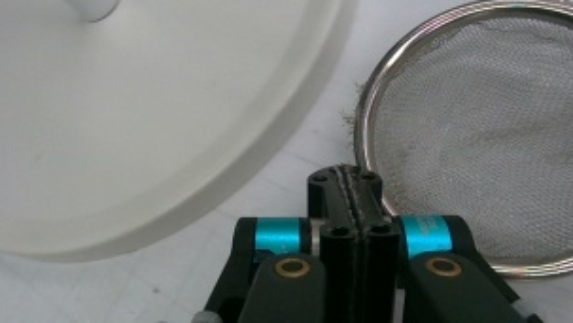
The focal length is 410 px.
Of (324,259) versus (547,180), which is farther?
(547,180)

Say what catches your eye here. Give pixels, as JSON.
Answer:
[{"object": "mesh bowl", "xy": [524, 131]}]

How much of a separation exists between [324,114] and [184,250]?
0.201 feet

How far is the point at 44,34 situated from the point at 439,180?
0.173 meters

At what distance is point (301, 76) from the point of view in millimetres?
125

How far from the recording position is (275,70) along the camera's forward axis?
0.126 meters

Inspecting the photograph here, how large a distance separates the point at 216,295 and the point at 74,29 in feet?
0.490

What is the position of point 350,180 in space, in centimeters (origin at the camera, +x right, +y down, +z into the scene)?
(1.4, 0.4, 9.2)

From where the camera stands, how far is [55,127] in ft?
0.509

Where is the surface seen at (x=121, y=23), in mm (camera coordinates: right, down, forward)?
(-63, -53, 164)

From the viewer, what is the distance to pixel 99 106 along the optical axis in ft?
0.493

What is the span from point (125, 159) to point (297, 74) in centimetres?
6.2

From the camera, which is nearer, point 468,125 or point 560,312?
point 560,312

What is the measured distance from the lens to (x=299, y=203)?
121 mm

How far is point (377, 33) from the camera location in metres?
0.135

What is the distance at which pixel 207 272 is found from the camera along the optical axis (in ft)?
0.399

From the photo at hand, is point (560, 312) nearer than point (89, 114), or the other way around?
point (560, 312)

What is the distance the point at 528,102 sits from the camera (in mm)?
107
